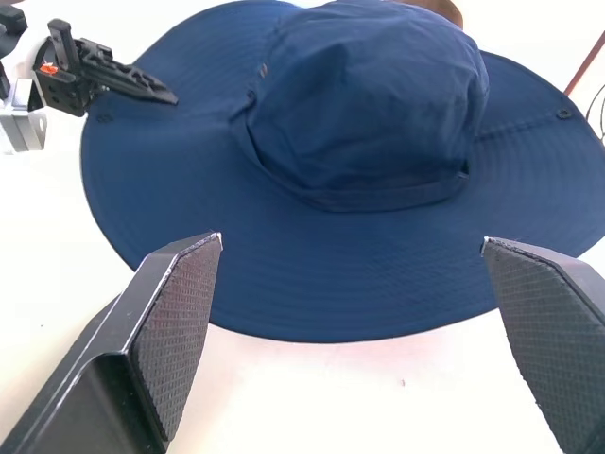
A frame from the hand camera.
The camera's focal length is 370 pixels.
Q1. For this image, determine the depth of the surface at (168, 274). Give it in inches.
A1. 2.8 inches.

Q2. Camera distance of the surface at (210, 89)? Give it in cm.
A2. 28.0 centimetres.

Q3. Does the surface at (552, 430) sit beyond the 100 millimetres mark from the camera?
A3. Nope.

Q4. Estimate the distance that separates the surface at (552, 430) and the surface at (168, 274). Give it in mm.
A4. 82 millimetres.

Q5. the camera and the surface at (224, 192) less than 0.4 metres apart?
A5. Yep.

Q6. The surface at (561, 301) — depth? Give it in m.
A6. 0.072 metres.

